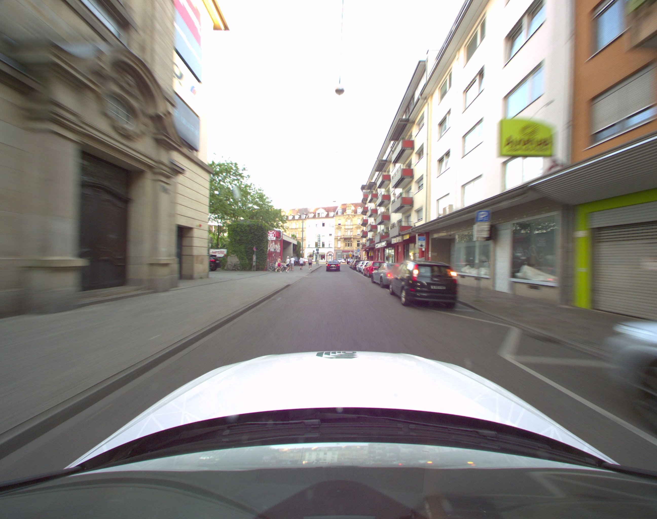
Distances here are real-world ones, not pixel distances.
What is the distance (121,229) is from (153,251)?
1.14 metres

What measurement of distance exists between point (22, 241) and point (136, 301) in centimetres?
276

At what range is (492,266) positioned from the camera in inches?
481

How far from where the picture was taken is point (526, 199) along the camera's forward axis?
9.83 meters

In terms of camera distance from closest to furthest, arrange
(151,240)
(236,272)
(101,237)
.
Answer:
(101,237)
(151,240)
(236,272)

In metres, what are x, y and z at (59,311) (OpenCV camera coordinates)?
(-6.39, 1.23, 5.75)

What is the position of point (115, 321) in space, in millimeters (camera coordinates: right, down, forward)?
(-4605, 1338, 5209)

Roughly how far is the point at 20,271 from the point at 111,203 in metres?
3.38

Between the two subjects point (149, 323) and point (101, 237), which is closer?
point (149, 323)

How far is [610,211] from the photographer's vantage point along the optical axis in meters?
7.06

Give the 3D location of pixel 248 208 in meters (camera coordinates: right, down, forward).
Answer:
(-15.30, -8.84, 44.36)

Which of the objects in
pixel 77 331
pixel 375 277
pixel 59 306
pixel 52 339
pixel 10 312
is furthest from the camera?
pixel 375 277

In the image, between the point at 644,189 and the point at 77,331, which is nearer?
the point at 77,331

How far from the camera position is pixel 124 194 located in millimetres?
8590

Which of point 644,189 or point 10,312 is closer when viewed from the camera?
point 10,312

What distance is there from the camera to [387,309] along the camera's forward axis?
7525 mm

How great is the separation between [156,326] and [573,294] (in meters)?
11.9

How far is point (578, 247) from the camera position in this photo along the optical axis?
312 inches

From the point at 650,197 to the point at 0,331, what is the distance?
14.2 meters

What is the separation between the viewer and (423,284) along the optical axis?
7841mm

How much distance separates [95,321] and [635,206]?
13.3 metres

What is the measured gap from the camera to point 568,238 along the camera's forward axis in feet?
26.7

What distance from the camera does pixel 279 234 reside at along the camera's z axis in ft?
112
